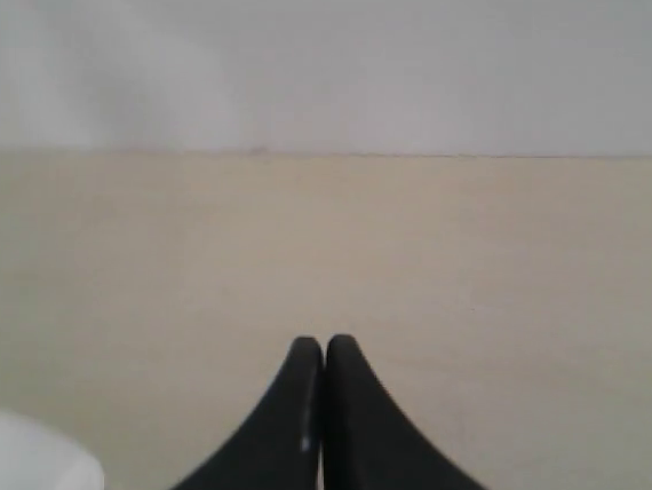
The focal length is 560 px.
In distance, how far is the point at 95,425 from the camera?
0.425 meters

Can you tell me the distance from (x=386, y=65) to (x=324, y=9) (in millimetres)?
79

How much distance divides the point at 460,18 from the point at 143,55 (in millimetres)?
318

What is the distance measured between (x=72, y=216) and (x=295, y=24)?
1.022 ft

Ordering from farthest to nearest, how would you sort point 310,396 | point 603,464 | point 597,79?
point 597,79 → point 603,464 → point 310,396

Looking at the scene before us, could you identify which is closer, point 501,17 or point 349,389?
point 349,389

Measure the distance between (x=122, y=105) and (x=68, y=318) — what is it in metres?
0.259

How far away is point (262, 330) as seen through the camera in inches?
18.69

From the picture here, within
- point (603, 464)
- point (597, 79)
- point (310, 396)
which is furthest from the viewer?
point (597, 79)

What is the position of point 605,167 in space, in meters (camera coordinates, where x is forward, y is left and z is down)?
(0.581, -0.288, -0.080)

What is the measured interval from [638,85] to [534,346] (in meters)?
0.268

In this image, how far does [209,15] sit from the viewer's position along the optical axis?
52.9cm

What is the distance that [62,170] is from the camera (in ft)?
2.217

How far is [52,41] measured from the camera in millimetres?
584

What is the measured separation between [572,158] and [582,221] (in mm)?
97

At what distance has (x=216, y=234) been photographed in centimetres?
56.6

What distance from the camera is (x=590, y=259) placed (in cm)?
49.8

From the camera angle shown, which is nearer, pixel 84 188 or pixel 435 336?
pixel 435 336

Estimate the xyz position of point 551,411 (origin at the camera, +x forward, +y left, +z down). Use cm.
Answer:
(40.4, -15.9, 11.7)

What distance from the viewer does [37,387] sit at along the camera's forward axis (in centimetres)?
45.3

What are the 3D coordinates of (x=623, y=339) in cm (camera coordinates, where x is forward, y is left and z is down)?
(44.0, -22.9, 7.2)

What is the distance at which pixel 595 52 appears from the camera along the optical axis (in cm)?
49.9
